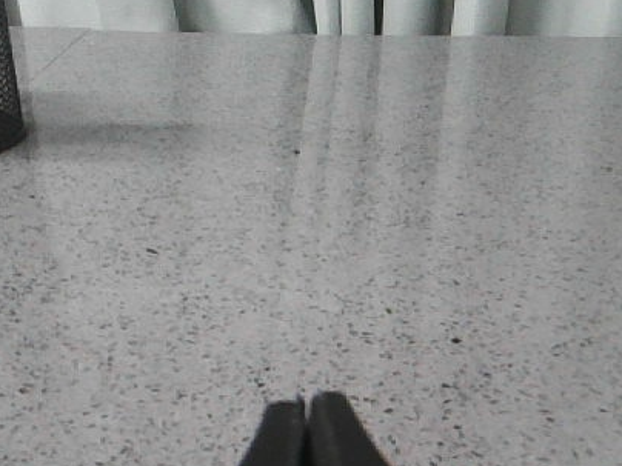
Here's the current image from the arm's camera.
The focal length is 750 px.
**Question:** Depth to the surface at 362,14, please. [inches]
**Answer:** 25.1 inches

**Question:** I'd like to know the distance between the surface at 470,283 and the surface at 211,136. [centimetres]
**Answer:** 19.3 centimetres

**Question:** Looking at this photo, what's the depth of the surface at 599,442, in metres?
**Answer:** 0.214 metres

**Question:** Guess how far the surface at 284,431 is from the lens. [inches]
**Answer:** 3.9 inches

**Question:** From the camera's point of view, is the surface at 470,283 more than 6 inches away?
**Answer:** Yes

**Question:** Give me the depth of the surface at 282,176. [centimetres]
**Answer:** 37.7 centimetres

